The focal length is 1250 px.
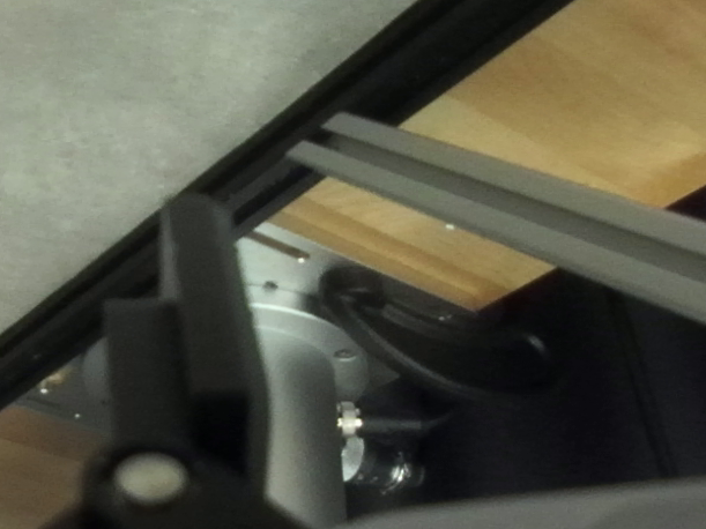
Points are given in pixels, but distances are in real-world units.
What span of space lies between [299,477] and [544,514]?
16.34 inches

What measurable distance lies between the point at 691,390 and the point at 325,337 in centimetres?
19.3

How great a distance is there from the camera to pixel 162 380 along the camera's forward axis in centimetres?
12.3

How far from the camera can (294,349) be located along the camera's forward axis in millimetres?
529

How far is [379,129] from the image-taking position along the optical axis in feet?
1.313

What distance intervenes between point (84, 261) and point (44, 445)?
174mm

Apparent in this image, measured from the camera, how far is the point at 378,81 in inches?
15.64

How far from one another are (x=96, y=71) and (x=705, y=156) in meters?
0.218

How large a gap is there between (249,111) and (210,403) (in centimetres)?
31.0

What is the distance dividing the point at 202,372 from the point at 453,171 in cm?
27.0

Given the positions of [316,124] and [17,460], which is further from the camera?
[17,460]

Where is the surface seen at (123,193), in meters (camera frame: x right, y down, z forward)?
(-0.084, -0.026, 0.448)

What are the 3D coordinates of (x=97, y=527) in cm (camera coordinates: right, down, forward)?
(-2.1, 2.2, 10.2)

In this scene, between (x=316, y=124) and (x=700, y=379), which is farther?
(x=700, y=379)

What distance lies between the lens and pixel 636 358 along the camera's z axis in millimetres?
620

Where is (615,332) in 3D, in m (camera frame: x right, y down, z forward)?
(0.119, 0.031, 0.614)

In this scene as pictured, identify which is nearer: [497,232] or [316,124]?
[497,232]

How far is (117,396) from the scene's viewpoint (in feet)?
0.399

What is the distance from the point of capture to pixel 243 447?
0.114 meters

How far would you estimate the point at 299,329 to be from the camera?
1.750 ft

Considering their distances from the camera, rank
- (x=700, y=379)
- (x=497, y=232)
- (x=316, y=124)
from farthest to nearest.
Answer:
(x=700, y=379)
(x=316, y=124)
(x=497, y=232)

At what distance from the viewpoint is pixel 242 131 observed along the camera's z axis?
1.388 ft

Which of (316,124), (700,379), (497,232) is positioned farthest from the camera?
(700,379)
